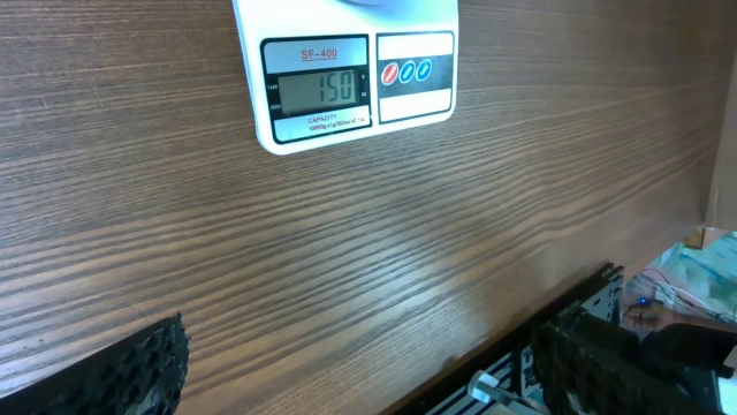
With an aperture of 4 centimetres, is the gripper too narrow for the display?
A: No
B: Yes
A
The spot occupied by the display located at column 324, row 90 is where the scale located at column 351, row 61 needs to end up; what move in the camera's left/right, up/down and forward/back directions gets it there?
1.6 centimetres to the left, then 1.8 centimetres down, then 0.4 centimetres back
